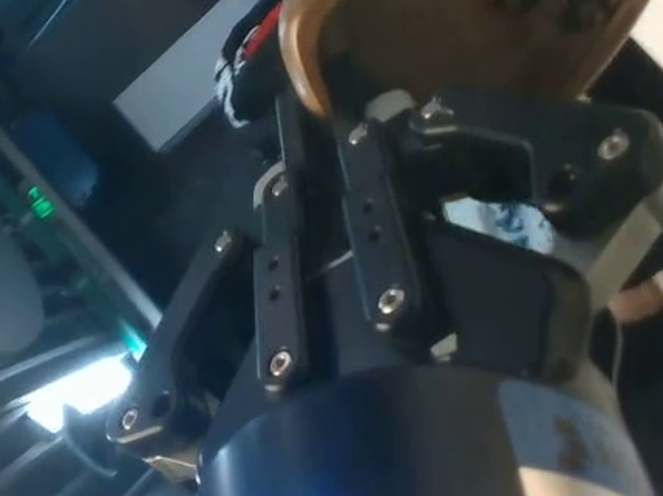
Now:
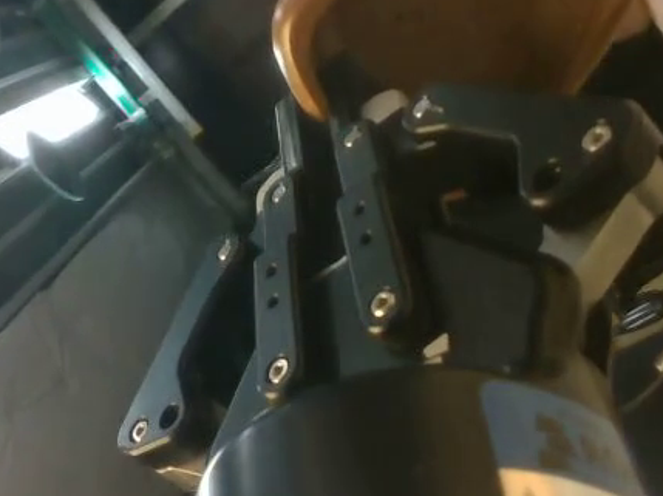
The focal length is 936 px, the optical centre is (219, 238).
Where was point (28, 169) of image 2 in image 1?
[62, 443]
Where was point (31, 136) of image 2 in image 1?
[67, 409]
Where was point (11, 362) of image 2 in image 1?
out of view
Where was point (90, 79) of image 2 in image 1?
[128, 353]
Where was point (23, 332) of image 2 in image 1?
out of view
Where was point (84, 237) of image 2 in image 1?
out of view
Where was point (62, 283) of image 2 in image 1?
out of view
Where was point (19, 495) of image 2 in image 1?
out of view
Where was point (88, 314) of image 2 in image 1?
out of view
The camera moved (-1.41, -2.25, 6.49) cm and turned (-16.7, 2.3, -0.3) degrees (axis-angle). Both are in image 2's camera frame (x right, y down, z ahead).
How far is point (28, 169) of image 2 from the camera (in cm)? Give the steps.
In image 1: (62, 443)
Lens distortion: small
With the camera's turn undone = (62, 443) rotated by (16.7, -2.3, 0.3) degrees = (26, 166)
Shift in y = 166 - 169 = -3 px, too small to triangulate
Depth by eye ~ 377.3 cm
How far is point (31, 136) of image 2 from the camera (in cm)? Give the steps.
In image 1: (67, 409)
Lens distortion: small
With the camera's turn undone = (67, 409) rotated by (16.7, -2.3, 0.3) degrees = (29, 133)
Shift in y = 133 - 136 = -3 px, too small to triangulate
Depth by eye ~ 379.1 cm
